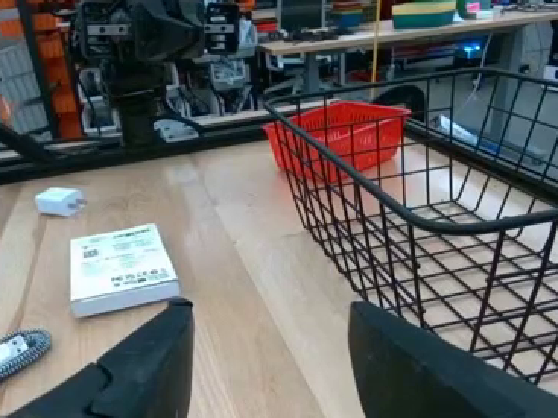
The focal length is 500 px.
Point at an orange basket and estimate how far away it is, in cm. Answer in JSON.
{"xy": [358, 128], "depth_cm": 60.7}
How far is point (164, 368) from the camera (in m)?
0.07
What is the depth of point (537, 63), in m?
3.98
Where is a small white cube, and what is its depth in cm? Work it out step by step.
Pixel: (60, 201)
Edges: (35, 199), (83, 204)
Apparent size = sqrt((83 - 35)**2 + (204 - 199)**2) = 48 px
Real size ~ 5.6 cm
Distance from the camera = focal length * real size / apparent size = 500 * 5.6 / 48 = 58.3 cm
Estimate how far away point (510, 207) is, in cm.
47.7
